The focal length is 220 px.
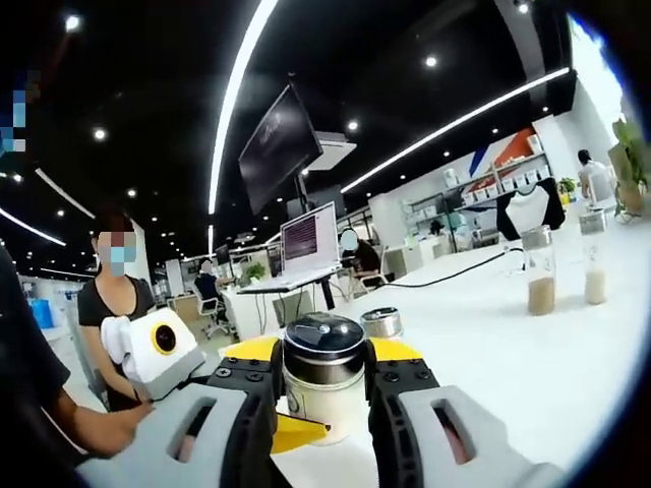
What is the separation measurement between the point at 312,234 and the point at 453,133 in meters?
4.867

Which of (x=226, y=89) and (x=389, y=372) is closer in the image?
(x=389, y=372)

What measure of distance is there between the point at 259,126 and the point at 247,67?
1061 mm

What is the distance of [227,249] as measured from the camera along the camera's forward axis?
158.47 inches

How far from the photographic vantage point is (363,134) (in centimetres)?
355.6

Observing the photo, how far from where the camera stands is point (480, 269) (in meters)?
0.538

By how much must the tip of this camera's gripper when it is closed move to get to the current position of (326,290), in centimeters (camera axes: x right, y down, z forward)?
(-0.1, 14.8, 79.2)

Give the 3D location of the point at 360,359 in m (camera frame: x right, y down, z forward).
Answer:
(0.019, 0.059, 0.096)

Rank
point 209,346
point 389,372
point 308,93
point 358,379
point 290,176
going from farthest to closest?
point 209,346
point 308,93
point 290,176
point 358,379
point 389,372

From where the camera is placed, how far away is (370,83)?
2.272 m

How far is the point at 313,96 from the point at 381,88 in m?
0.983

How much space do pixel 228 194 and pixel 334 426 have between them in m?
5.034

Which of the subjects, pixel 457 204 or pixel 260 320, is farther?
pixel 457 204

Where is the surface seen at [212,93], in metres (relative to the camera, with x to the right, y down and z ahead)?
(-1.277, -1.726, 1.763)

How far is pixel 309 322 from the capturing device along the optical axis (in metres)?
0.116

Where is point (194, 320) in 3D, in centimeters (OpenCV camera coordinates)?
(-325.8, 195.7, 448.2)

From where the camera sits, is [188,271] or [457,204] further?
[188,271]

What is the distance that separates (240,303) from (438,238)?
11.379 feet

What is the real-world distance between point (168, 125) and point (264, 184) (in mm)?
2361

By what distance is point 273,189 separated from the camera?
0.898m

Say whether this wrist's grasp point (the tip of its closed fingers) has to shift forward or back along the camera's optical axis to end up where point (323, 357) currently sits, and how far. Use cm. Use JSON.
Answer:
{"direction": "back", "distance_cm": 3.7}

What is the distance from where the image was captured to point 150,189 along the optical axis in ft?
9.892

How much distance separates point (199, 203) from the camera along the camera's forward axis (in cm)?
431.2

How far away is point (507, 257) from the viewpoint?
0.537m

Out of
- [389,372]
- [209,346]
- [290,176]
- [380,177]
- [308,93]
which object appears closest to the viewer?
[389,372]

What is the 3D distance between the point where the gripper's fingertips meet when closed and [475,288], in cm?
45.7

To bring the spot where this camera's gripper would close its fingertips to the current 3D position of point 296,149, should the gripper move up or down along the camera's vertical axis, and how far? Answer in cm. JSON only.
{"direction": "up", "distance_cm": 39.2}
